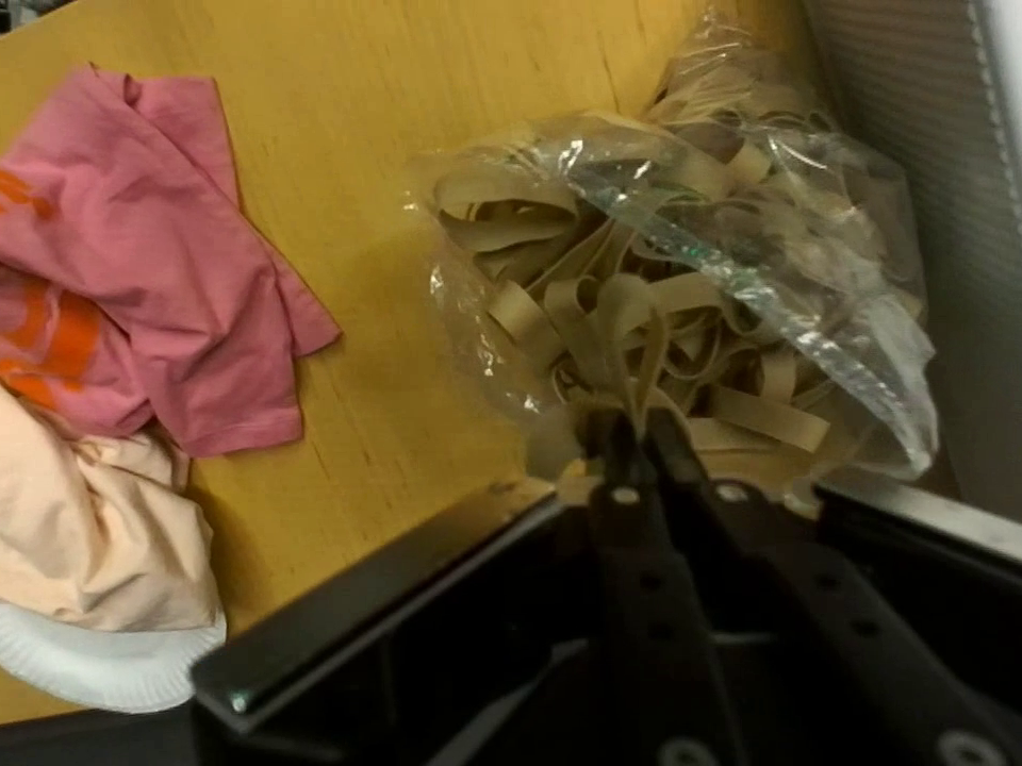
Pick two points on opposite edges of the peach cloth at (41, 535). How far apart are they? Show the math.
Actual size ≈ 10.5 cm
Opposite edges: (14, 603), (82, 439)
Size in pixels = √((82 − 14)² + (603 − 439)²) = 178 px
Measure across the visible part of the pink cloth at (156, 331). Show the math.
Actual size ≈ 20.9 cm
Opposite edges: (42, 105), (219, 454)
Size in pixels = √((219 − 42)² + (454 − 105)²) = 391 px
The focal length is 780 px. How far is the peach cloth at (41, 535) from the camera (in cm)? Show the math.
Distance from the camera = focal length × actual size ÷ size in pixels = 780 × 10.5 ÷ 178 = 46.0 cm
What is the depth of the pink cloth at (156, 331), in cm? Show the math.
Distance from the camera = focal length × actual size ÷ size in pixels = 780 × 20.9 ÷ 391 = 41.7 cm
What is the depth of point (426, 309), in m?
0.445
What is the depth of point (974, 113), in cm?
24.9
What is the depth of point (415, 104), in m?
0.397
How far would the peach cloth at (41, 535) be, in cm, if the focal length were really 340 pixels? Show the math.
Distance from the camera = focal length × actual size ÷ size in pixels = 340 × 10.5 ÷ 178 = 20.1 cm
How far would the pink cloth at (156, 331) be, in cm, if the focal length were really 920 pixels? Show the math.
Distance from the camera = focal length × actual size ÷ size in pixels = 920 × 20.9 ÷ 391 = 49.2 cm
